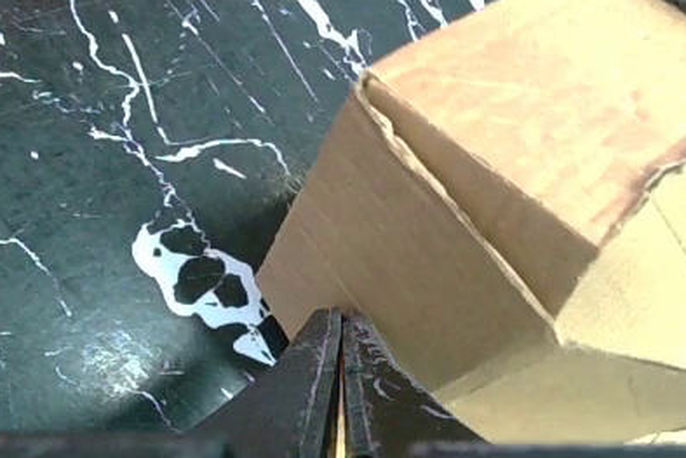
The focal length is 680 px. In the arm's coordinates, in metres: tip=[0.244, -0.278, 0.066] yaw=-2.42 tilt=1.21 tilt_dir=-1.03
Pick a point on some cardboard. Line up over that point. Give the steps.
Cardboard: pixel (524, 199)
Going straight down, the gripper lands at: (338, 329)
Gap right in the picture ≈ 0.001 m
Gap up in the picture ≈ 0.010 m
Picture right, in the arm's axes = (cos(yaw), sin(yaw)) = (cos(-2.42), sin(-2.42)) = (-0.751, -0.661)
Picture up, in the arm's axes = (-sin(yaw), cos(yaw)) = (0.661, -0.751)
Move = gap right * picture right + gap up * picture up = 0.001 * (-0.751, -0.661) + 0.010 * (0.661, -0.751) = (0.006, -0.008) m
Target = tip + move = (0.244, -0.278) + (0.006, -0.008) = (0.250, -0.286) m
Length of the move = sqrt(0.006^2 + (-0.008)^2) = 0.010 m
Lined up to begin with (within 0.02 m)? 0.010 < 0.02, so yes
